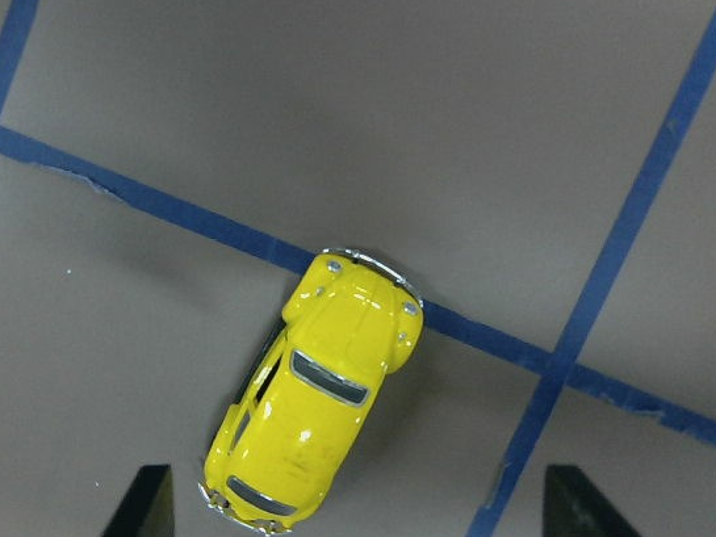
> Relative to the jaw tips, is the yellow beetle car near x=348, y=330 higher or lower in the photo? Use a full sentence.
In the photo, the yellow beetle car near x=348, y=330 appears higher than the jaw tips.
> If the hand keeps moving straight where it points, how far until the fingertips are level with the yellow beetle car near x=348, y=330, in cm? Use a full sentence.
The along-axis distance from the fingertips to the yellow beetle car near x=348, y=330 works out to 5.0 cm.
